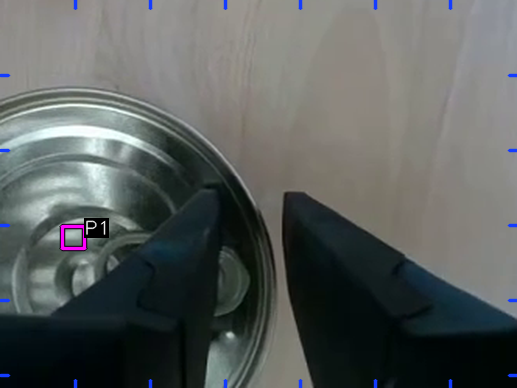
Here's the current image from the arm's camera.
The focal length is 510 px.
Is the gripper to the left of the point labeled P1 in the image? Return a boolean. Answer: false
